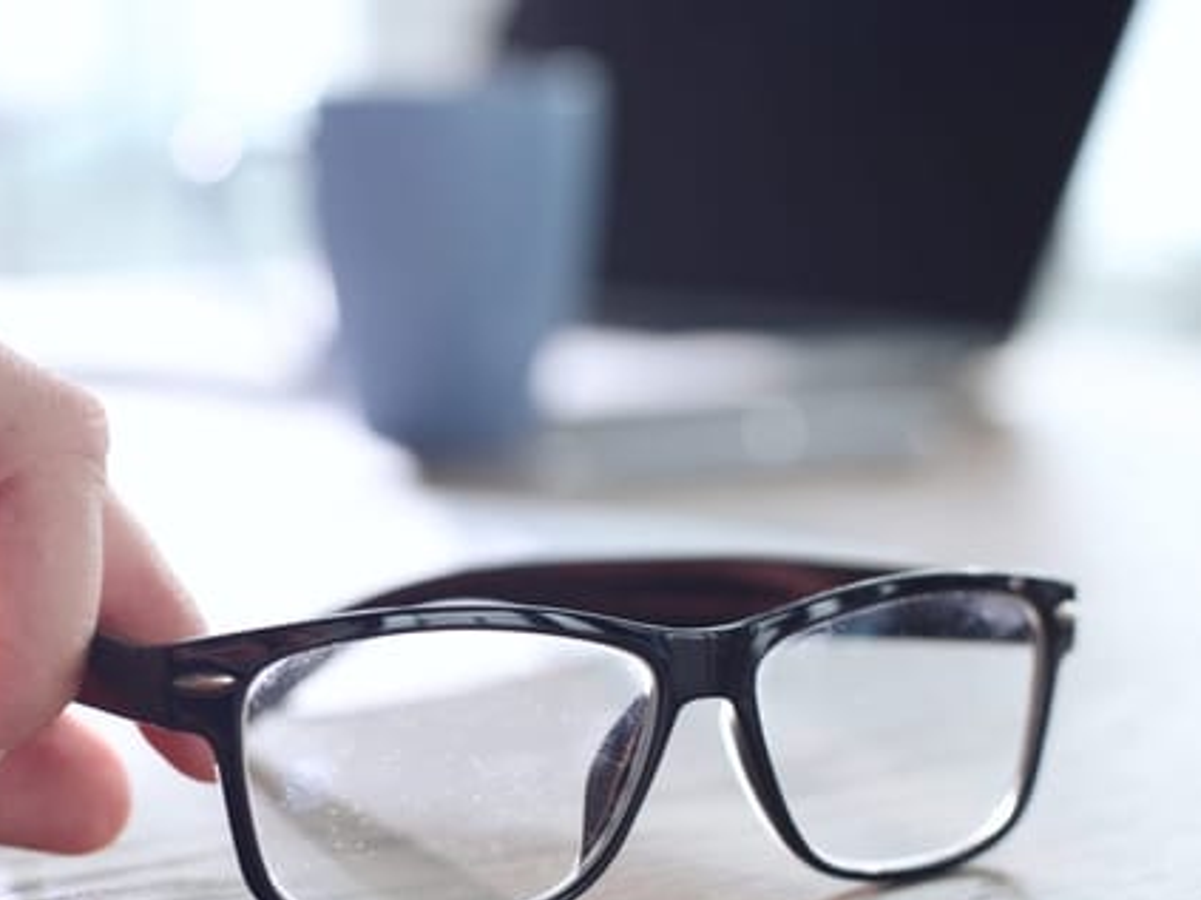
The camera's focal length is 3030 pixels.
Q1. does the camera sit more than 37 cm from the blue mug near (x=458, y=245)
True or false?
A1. True

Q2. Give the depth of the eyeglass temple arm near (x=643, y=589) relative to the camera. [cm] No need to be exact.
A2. It's about 54 cm away.

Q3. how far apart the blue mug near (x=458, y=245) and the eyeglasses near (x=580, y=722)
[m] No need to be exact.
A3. I get 0.34 m.

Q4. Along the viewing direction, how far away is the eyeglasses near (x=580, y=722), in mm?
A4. It's about 443 mm away.

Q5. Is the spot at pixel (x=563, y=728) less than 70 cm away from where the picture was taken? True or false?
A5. True

